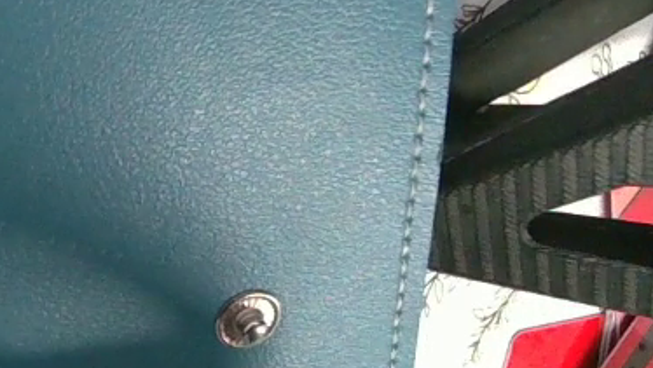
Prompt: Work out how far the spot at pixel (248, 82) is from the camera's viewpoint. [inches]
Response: 3.1

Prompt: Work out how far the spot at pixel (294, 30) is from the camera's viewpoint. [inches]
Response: 3.1

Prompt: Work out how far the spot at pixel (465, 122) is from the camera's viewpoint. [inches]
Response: 5.1

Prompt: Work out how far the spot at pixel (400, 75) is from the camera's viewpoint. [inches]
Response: 3.5

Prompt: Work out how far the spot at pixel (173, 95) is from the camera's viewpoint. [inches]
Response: 3.0

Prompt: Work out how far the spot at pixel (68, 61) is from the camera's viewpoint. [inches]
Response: 2.8

